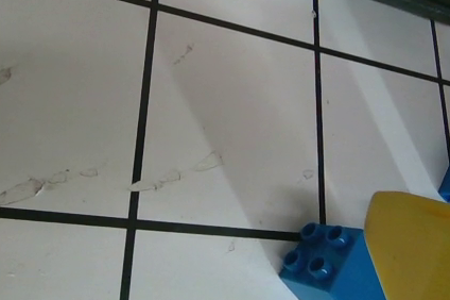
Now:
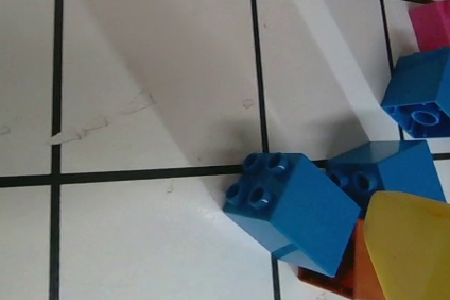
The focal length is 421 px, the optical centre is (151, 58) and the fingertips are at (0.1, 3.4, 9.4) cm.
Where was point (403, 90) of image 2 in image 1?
out of view
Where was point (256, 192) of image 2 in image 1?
[316, 261]
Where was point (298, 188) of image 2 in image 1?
[354, 265]
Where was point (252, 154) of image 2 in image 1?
[310, 224]
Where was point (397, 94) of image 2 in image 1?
out of view
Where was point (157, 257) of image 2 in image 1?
out of view
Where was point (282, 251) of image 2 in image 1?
out of view
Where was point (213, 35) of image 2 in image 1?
[280, 106]
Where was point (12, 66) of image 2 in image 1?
[104, 116]
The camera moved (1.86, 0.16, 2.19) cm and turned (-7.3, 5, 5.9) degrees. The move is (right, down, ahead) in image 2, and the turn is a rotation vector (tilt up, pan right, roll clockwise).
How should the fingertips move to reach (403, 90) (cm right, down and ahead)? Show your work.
In image 1: out of view, so can't triangulate
Depth ≈ 23.6 cm
Right of the camera = (x - centre x) * depth / focal length = (403 - 151) * 23.6 / 421 = 14.1 cm
Down from the camera = (y - centre y) * depth / focal length = (90 - 58) * 23.6 / 421 = 1.8 cm
Offset = (right, down, depth) - fingertips = (14.1, 1.8, 23.6) - (0.1, 3.4, 9.4) = (14.0, -1.6, 14.2) cm
Would the fingertips close on that exact spot? no
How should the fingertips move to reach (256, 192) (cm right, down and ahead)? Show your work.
In image 1: (316, 261)
Lens distortion: small
Corrected for the turn = (316, 261) rotated by (7.3, -5, -5.9) degrees = (284, 179)
Disparity in x = 284 - 256 = 28 px
Pixels from centre = 284 - 151 = 133 px
Depth = (focal length * move right - pixels from centre * move ahead) / disparity = (421 * 1.86 - 133 * 2.19) / 28 = (783.06 - 291.27) / 28 = 491.79 / 28 = 17.6 cm
Right of the camera = (x - centre x) * depth / focal length = (256 - 151) * 17.6 / 421 = 4.4 cm
Down from the camera = (y - centre y) * depth / focal length = (192 - 58) * 17.6 / 421 = 5.6 cm
Offset = (right, down, depth) - fingertips = (4.4, 5.6, 17.6) - (0.1, 3.4, 9.4) = (4.3, 2.2, 8.2) cm
Would the fingertips close on that exact spot? no
